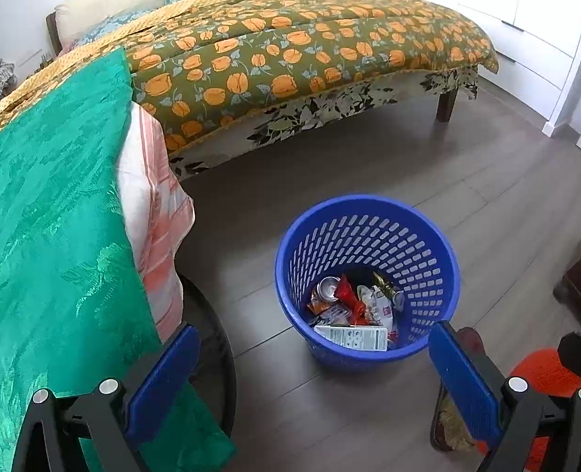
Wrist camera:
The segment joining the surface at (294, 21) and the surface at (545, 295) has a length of 95 cm.
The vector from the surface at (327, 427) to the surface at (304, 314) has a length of 23 cm.
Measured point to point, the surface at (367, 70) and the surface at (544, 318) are 76 cm apart.
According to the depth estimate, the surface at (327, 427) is 45 cm from the camera.
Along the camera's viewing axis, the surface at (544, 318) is 49 cm out.
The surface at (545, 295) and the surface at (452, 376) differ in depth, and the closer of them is the surface at (452, 376).
